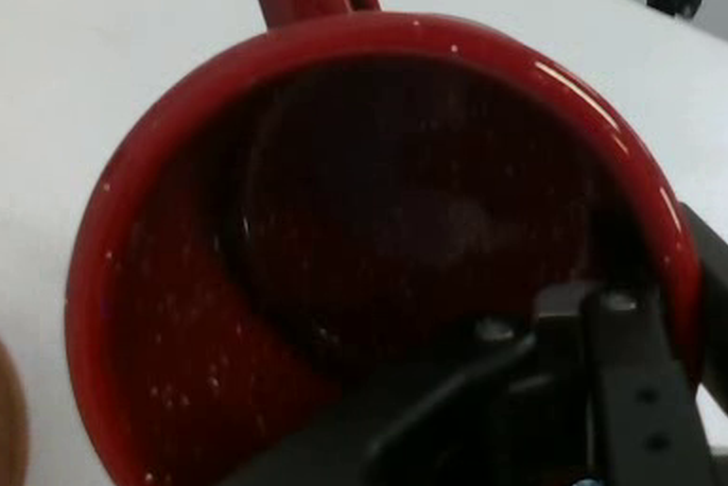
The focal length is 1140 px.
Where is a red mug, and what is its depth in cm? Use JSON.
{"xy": [369, 178], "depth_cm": 22.2}
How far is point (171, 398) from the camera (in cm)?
19.0
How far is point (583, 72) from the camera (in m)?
0.547
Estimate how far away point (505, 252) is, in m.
0.224
